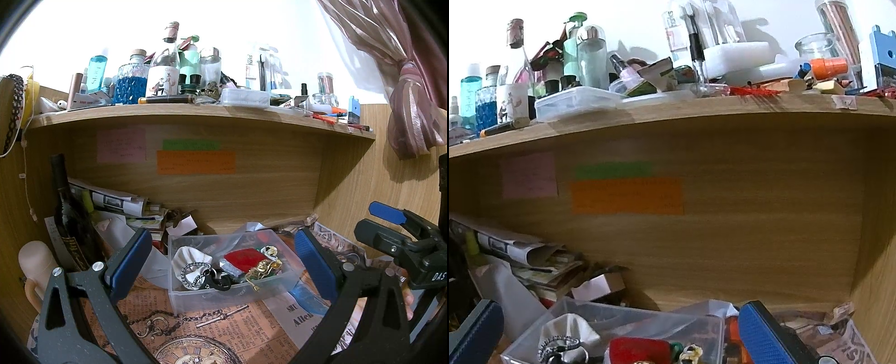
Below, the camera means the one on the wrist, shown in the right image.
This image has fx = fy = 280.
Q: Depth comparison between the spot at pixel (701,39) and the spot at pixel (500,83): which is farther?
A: The spot at pixel (701,39)
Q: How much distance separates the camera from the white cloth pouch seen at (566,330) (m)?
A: About 0.344 metres
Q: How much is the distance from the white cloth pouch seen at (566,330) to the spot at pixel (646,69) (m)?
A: About 0.355 metres
